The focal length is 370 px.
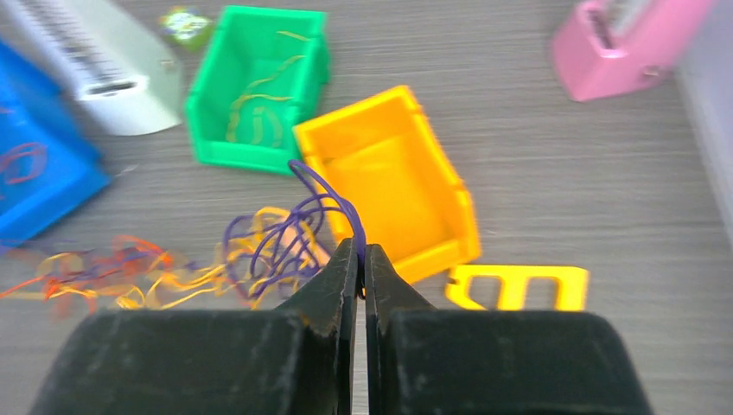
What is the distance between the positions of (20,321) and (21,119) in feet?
0.717

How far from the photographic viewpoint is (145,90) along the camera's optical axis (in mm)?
422

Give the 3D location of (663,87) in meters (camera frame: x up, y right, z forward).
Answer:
(0.144, 0.350, 0.439)

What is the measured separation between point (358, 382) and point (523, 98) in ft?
1.216

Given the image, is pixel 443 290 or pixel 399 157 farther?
pixel 399 157

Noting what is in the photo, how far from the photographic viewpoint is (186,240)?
0.421 metres

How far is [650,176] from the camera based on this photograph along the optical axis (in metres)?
0.403

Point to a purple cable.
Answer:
(334, 204)

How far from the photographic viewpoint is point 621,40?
1.240 feet

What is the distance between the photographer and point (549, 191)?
0.407 metres

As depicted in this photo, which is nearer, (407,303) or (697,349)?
(407,303)

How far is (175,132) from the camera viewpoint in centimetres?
47.3

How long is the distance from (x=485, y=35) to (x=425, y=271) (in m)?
0.331

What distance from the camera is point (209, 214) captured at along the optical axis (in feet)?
1.411

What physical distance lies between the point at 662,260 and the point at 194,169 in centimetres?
52.4

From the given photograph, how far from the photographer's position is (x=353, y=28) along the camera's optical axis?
0.508 m

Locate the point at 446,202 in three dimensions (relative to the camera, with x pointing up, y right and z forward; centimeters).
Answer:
(0.6, 7.6, 36.6)

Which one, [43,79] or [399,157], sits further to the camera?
[43,79]
